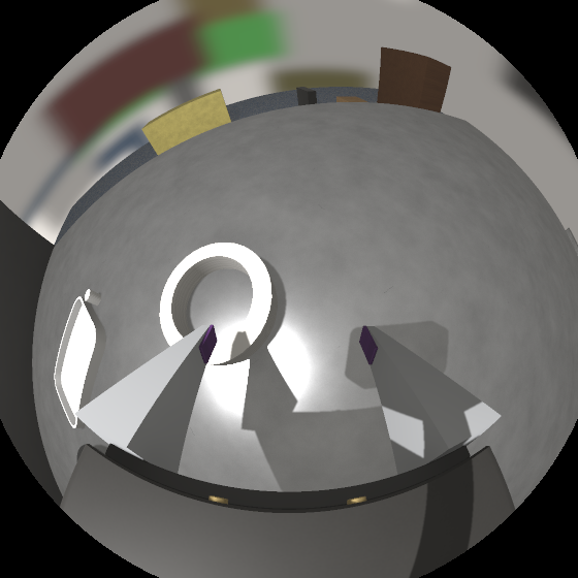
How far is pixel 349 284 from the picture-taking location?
16.2cm

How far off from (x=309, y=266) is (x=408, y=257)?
0.322 ft

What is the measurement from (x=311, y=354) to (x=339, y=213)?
0.468 feet

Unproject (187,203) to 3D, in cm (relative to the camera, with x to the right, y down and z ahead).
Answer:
(-14.2, -11.9, 23.3)

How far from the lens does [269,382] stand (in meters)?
0.141

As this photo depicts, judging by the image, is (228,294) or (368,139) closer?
(228,294)

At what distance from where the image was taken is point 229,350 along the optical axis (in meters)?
0.130

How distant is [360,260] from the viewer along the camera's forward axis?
0.169 m

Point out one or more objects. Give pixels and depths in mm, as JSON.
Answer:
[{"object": "tray", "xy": [82, 354], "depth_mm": 165}, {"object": "cap", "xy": [92, 297], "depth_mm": 181}]

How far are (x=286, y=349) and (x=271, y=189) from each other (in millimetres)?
182

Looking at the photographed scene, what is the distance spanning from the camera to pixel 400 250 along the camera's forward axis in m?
0.168

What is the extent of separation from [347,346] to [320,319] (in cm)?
3.0

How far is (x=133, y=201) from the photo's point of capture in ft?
0.898

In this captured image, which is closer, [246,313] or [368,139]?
[246,313]

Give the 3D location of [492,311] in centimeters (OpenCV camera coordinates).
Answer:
(22.0, 2.4, 13.0)

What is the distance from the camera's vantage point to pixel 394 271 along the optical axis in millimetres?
161

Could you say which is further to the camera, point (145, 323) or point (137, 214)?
point (137, 214)

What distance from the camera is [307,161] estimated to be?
234 millimetres
